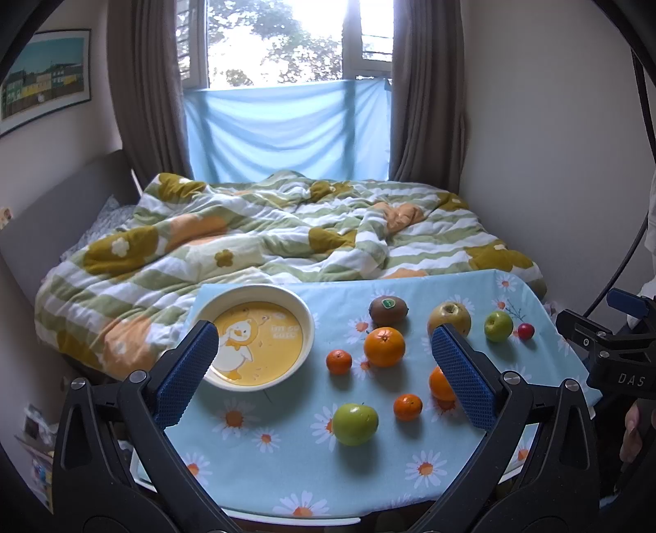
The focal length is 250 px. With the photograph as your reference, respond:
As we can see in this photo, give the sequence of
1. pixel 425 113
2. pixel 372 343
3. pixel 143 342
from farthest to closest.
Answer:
pixel 425 113 > pixel 143 342 > pixel 372 343

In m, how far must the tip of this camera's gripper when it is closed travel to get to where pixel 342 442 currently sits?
0.210

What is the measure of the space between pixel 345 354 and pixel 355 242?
0.555m

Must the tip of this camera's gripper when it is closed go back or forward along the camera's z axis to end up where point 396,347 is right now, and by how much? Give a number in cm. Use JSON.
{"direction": "forward", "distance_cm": 18.3}

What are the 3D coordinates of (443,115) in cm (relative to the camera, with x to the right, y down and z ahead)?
(69.7, -80.7, 124.2)

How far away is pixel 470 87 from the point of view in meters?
1.030

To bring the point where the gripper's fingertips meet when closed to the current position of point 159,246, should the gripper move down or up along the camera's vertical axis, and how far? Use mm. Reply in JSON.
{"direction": "up", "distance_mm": 51}

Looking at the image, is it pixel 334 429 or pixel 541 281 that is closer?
pixel 334 429

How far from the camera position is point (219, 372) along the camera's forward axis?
31.6cm

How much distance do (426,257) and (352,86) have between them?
3.751ft

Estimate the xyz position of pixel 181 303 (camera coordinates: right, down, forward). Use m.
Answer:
(-0.444, 0.162, 0.670)

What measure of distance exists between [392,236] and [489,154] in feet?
2.392

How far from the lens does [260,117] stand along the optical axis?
137.0 cm

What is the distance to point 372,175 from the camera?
1.641 metres

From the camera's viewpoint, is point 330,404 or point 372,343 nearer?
point 330,404

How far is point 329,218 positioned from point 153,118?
47.67 inches

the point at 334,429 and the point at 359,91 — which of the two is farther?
the point at 359,91

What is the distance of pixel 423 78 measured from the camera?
1087mm

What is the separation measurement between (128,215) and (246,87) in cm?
100.4

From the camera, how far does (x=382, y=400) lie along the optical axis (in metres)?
0.290

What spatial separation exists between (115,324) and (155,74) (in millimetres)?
1311

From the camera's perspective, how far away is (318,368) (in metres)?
0.336

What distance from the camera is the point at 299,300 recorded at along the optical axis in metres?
0.399

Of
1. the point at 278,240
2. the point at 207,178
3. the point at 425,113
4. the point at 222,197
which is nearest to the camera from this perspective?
the point at 278,240

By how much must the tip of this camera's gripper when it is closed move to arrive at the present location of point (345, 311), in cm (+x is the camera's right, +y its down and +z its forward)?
(3.2, 7.0, 29.5)

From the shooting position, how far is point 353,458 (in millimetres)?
226

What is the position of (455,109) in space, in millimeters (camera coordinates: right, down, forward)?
(751, -819, 1163)
